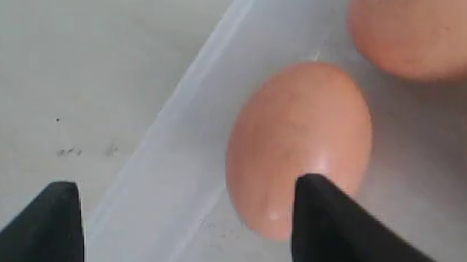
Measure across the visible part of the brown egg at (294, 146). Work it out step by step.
Real size ≈ 5.0 cm
Edge pixels: (230, 192), (364, 99)
Size in the image = √((364 - 230)² + (192 - 99)²) = 163 px
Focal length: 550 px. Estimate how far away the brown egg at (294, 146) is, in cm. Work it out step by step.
Distance = focal length × real size / size in the image = 550 × 5.0 / 163 = 16.9 cm
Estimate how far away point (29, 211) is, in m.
0.101
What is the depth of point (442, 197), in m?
0.176
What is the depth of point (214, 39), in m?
0.235
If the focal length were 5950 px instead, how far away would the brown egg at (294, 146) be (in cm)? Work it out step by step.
Distance = focal length × real size / size in the image = 5950 × 5.0 / 163 = 182.5 cm
